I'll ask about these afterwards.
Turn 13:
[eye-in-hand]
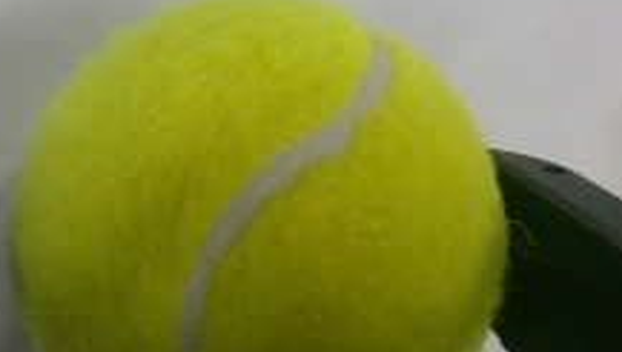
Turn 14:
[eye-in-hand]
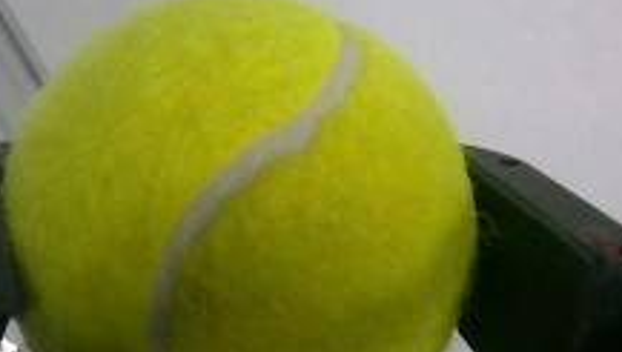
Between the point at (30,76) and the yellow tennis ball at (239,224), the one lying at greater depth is the point at (30,76).
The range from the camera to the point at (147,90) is 0.06 meters.
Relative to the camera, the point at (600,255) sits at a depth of 0.07 meters.
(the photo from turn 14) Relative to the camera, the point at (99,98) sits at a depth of 0.07 meters.
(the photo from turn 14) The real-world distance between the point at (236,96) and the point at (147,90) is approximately 0.01 meters.
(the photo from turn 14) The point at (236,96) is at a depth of 0.06 meters.
